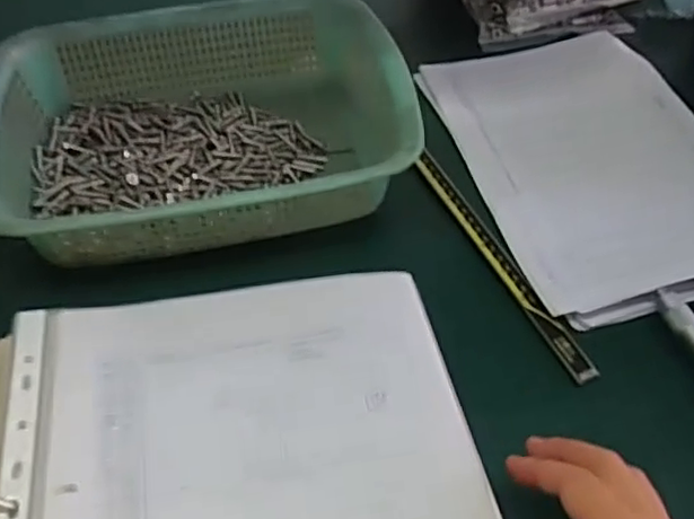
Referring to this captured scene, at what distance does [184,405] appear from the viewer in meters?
0.39

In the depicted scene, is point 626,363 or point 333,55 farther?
point 333,55

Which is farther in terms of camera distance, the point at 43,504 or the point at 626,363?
the point at 626,363

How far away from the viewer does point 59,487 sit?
357mm

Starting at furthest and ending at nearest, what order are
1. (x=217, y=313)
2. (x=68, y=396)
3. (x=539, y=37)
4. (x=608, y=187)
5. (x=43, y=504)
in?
(x=539, y=37) > (x=608, y=187) > (x=217, y=313) > (x=68, y=396) > (x=43, y=504)

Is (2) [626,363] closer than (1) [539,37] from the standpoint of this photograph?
Yes

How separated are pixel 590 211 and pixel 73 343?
0.36m

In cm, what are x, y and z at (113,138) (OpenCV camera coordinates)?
(-18.2, -9.5, 56.1)

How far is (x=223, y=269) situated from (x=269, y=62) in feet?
0.60

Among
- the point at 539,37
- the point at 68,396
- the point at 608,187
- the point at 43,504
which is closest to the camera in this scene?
the point at 43,504

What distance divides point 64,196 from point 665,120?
48.3cm

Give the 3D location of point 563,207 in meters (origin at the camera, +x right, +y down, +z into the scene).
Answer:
(0.163, -0.040, 0.533)

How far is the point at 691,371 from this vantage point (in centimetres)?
44.6

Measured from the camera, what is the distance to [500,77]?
2.101 feet

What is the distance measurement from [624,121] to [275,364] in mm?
381

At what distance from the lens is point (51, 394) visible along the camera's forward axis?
0.39 metres

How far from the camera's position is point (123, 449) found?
0.37 meters

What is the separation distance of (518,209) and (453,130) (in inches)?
3.80

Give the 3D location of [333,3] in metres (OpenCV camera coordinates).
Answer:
(-0.011, -0.203, 0.561)

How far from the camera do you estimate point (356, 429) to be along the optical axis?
381mm

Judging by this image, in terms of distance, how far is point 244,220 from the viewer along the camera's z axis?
51.7 centimetres

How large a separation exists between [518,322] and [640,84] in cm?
28.2

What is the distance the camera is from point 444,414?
0.38 m
